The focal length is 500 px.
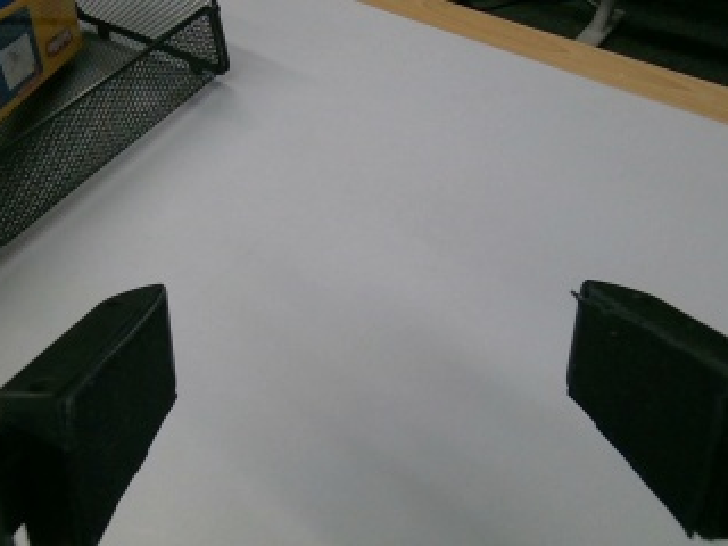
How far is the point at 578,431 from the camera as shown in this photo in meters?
0.227

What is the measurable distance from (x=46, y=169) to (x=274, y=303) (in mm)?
148

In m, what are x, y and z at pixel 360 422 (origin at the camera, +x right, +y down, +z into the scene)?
(-0.002, 0.068, 0.225)

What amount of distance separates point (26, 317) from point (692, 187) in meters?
0.389

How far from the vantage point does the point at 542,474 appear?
216mm

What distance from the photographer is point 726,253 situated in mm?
285

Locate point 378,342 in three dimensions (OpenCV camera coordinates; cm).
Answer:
(0.7, 3.5, 24.8)

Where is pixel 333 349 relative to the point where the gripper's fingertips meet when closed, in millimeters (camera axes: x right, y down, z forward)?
(-16, 31, 132)

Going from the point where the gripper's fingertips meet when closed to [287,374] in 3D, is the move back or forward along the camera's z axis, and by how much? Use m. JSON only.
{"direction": "forward", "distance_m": 0.124}

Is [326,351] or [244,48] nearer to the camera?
[326,351]

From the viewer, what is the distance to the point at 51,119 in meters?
0.248

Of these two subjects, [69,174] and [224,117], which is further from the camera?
[224,117]

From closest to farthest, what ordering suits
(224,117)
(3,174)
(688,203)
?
1. (3,174)
2. (688,203)
3. (224,117)

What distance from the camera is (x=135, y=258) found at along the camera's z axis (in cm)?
27.1

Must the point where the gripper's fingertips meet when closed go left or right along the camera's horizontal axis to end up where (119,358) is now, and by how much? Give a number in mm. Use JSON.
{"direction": "left", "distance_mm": 37}

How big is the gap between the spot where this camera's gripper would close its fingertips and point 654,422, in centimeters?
5.8

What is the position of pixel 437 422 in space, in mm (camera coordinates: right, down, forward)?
(33, 68, 227)

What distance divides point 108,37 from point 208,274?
0.858 ft

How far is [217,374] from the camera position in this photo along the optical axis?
0.770 ft

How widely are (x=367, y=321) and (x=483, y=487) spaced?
9.2cm

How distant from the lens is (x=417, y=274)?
271mm

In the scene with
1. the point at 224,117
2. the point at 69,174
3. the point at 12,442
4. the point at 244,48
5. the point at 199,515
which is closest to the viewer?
the point at 12,442

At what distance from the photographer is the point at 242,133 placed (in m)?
0.331

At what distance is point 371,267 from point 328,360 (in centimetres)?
6.0

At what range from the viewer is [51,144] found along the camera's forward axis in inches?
10.07

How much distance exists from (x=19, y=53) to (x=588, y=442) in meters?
0.381
